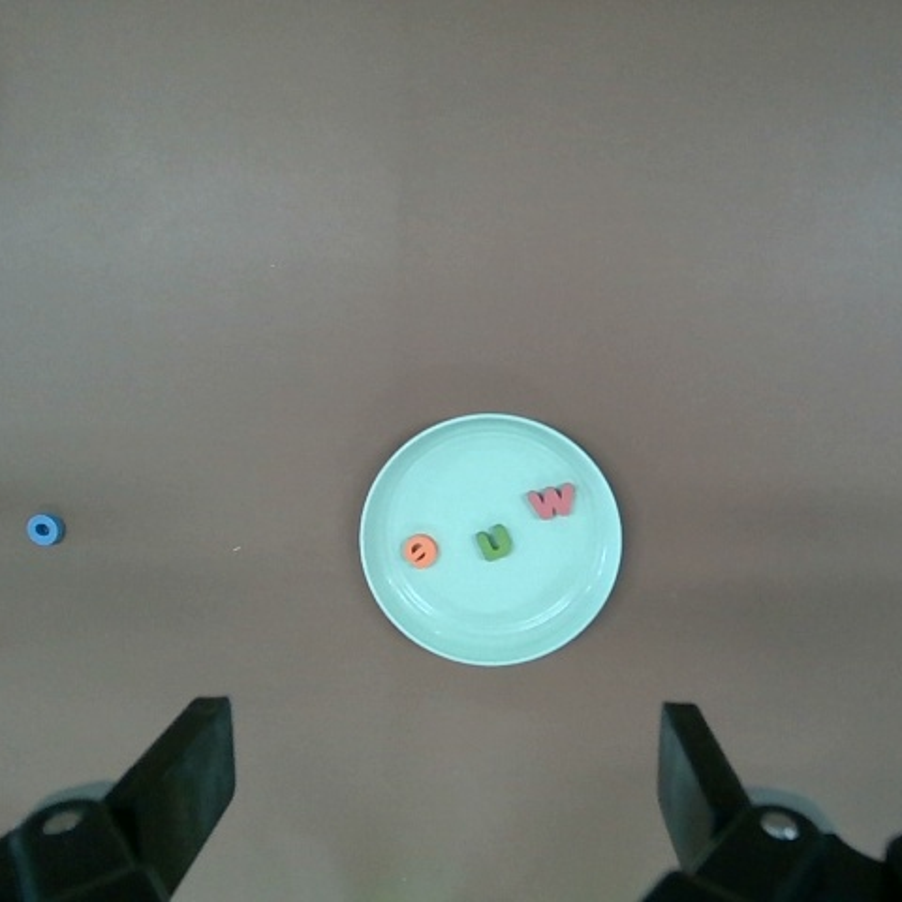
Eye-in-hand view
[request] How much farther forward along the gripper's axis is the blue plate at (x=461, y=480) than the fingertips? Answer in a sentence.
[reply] Projected onto the approach axis, the distance from the fingertips to the blue plate at (x=461, y=480) comes to 39.8 centimeters.
